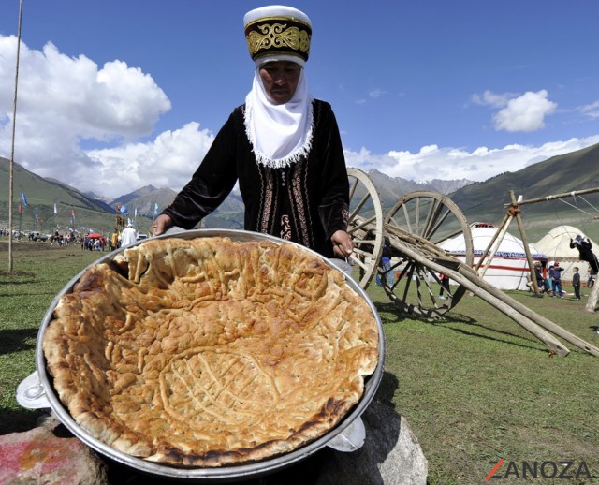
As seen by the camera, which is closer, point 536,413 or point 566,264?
point 536,413

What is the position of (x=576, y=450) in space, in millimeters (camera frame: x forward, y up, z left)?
(2500, -1260, -1673)

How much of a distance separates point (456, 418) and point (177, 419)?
233 centimetres

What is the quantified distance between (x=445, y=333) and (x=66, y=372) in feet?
19.2

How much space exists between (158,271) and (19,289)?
809cm

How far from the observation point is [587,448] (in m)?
2.54

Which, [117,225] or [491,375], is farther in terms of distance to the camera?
[117,225]

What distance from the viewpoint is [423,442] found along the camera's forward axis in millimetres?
2504

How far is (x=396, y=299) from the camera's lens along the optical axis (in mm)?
7746

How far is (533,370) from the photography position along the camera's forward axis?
14.3ft

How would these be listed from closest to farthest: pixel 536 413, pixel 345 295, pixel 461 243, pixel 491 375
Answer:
pixel 345 295, pixel 536 413, pixel 491 375, pixel 461 243

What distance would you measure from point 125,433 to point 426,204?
786 centimetres

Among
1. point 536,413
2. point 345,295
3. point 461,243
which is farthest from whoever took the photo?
point 461,243

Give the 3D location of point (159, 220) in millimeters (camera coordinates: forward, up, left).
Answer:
(2057, 109, 696)

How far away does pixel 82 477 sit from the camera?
3.87ft

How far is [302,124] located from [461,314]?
7619 millimetres

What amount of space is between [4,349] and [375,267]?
434cm

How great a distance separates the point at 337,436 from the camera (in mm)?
1201

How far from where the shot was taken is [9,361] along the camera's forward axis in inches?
135

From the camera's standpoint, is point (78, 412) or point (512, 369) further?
point (512, 369)

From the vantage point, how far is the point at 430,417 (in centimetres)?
291

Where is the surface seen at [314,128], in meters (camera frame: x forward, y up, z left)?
(2.20, 0.61, -0.08)

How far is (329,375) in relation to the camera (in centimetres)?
139
